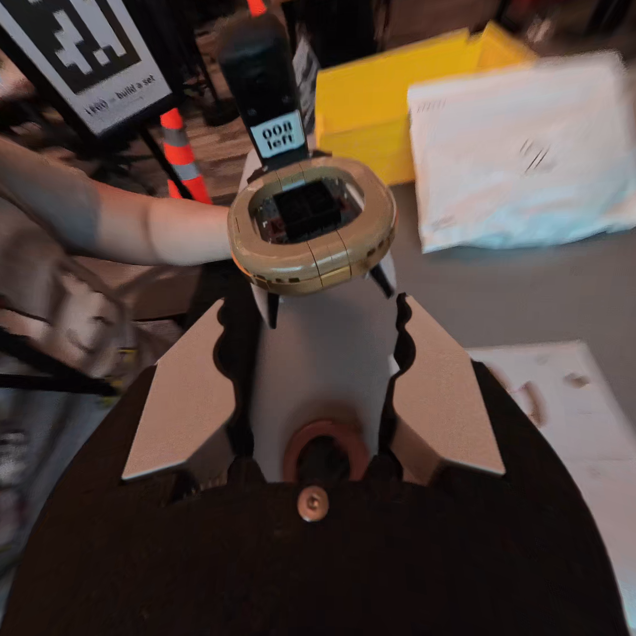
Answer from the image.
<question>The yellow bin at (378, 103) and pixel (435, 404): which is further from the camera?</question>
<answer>the yellow bin at (378, 103)</answer>
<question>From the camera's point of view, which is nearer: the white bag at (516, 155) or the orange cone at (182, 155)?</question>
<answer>the white bag</answer>
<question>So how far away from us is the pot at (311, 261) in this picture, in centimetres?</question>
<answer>12.9 centimeters</answer>
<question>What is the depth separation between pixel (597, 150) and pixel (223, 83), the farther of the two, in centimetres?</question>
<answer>271.6 centimeters</answer>
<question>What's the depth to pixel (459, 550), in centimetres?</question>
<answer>4.4 centimeters</answer>
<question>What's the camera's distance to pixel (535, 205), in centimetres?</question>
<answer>29.6 centimeters</answer>
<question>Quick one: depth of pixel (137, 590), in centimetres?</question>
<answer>4.1 centimeters</answer>
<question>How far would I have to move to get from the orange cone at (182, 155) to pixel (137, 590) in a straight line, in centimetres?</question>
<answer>134.6 centimeters</answer>
